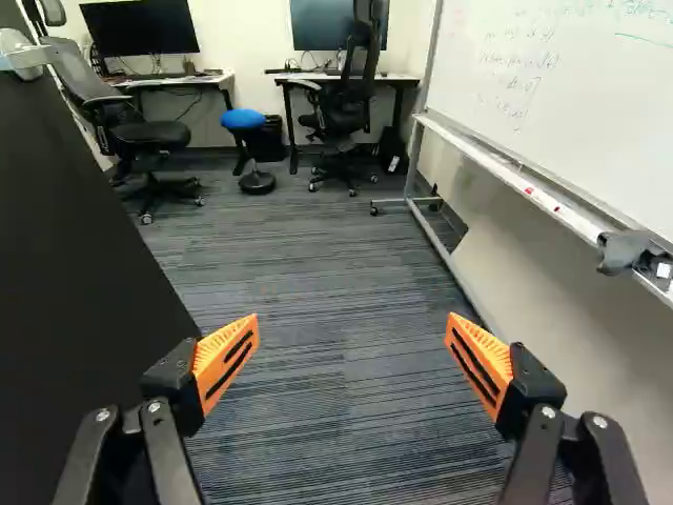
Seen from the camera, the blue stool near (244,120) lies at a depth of 176.4 cm.
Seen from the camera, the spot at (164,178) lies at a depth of 235.7 cm.
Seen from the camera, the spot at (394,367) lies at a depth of 101.5 cm.
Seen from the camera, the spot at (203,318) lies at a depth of 118.6 cm.
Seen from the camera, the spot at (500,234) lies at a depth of 112.7 cm.
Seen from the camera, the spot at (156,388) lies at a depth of 11.1 cm.
